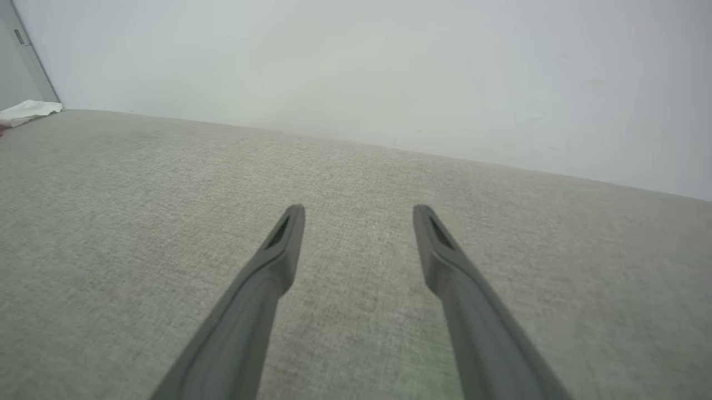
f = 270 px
Could you check which is nearer to the camera, point (627, 275) or point (337, 329)?
=> point (337, 329)
What distance is the pale wall near (389, 66) from the camera at?
=> 16.8in
Which sits closer to the camera, point (196, 74) or point (628, 353), in this frame?
=> point (628, 353)
